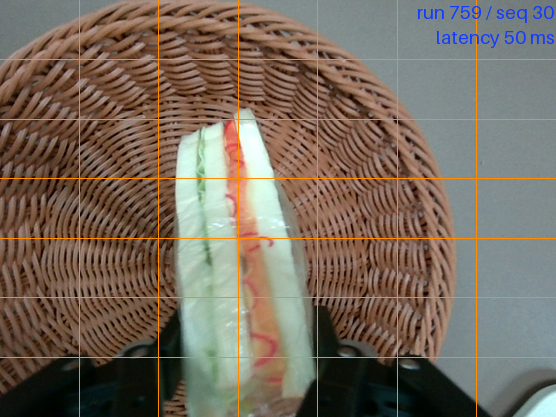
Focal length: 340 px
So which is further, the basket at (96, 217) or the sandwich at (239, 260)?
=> basket
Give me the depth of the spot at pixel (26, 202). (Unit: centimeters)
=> 20.9
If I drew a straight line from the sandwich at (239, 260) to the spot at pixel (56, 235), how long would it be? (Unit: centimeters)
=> 15.2
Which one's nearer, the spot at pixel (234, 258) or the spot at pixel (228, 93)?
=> spot at pixel (234, 258)
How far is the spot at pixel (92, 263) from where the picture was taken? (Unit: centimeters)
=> 22.7
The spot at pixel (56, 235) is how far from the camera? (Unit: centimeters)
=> 22.2
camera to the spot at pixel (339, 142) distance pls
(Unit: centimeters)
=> 21.2
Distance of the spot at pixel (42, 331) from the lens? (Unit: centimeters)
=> 22.3
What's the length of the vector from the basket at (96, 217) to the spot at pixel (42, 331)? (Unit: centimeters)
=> 8.5
